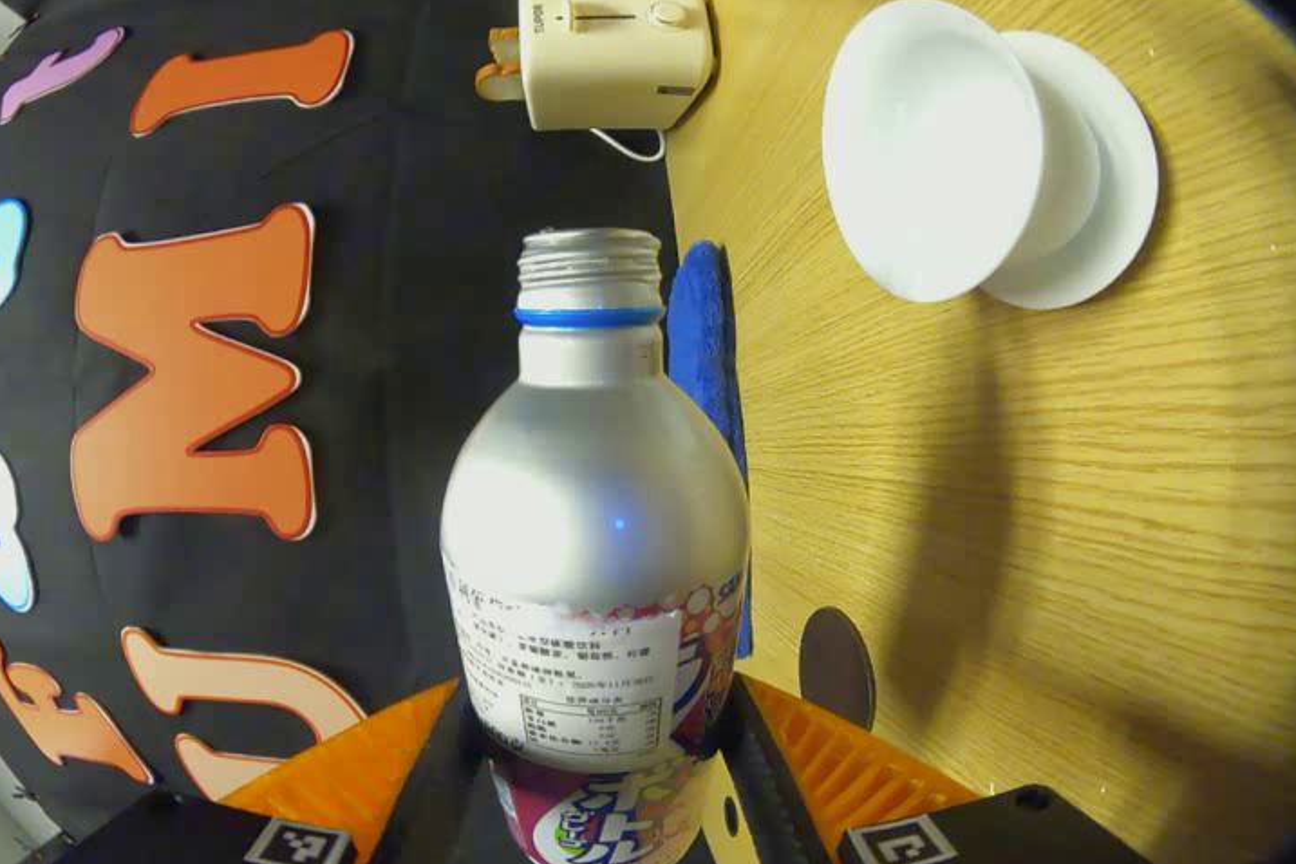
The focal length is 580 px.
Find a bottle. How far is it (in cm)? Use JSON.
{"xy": [593, 492], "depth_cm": 9.2}
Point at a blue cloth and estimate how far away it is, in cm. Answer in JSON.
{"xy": [705, 284], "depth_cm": 39.0}
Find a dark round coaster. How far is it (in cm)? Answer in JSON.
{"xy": [834, 658], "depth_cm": 25.5}
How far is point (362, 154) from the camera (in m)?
0.505
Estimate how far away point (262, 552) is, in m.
0.477
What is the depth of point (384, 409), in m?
0.492
